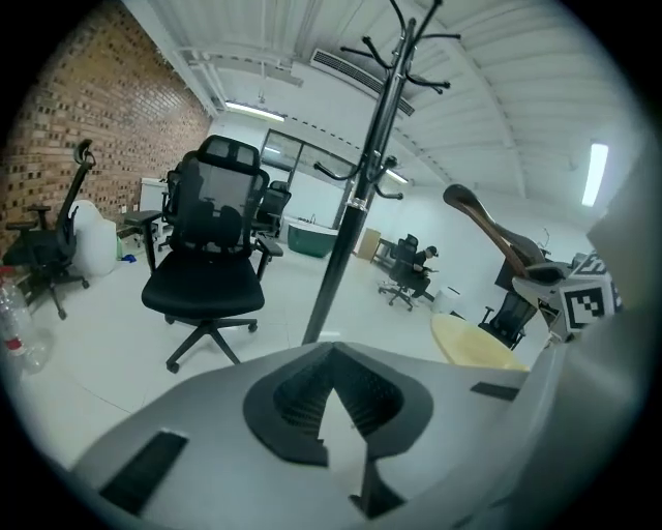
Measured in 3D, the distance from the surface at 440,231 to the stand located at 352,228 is 4.64 m.
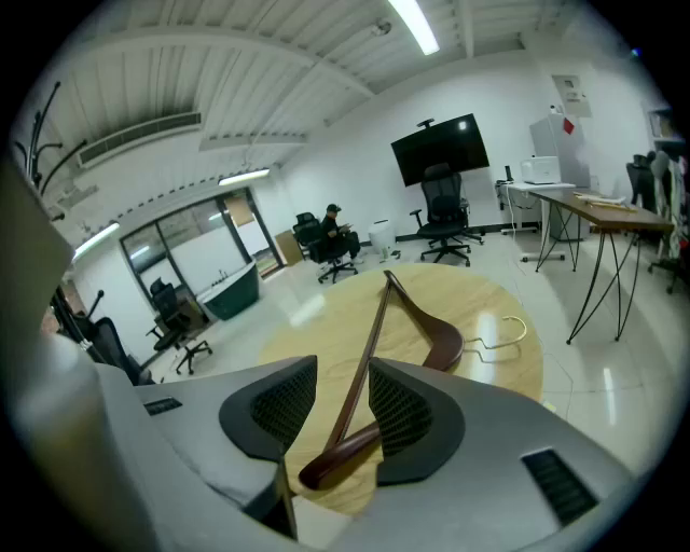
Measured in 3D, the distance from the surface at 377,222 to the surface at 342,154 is 1.86 m.
